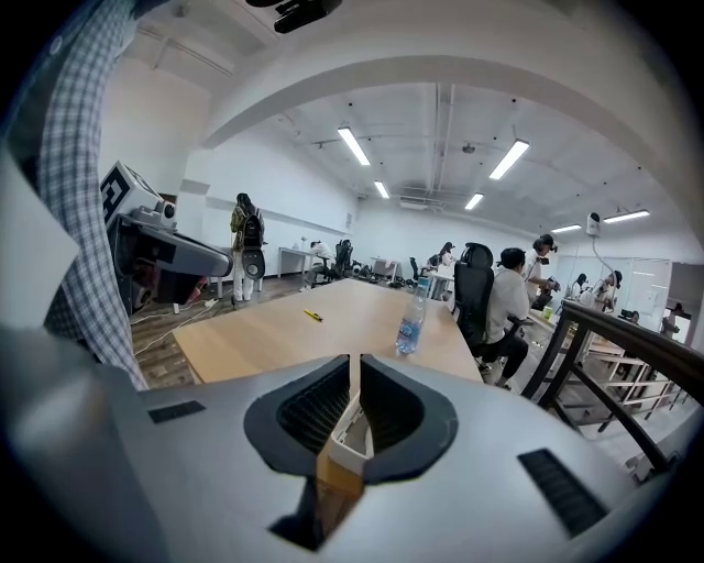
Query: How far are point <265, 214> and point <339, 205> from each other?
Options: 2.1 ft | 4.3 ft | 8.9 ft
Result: 8.9 ft
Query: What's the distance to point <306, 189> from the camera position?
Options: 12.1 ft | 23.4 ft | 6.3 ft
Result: 12.1 ft
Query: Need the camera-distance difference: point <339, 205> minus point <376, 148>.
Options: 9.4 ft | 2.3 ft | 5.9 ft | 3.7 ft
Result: 5.9 ft
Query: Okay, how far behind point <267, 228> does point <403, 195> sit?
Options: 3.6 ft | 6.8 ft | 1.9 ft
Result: 6.8 ft
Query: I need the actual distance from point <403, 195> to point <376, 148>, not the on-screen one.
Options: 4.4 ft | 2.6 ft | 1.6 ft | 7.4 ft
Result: 7.4 ft
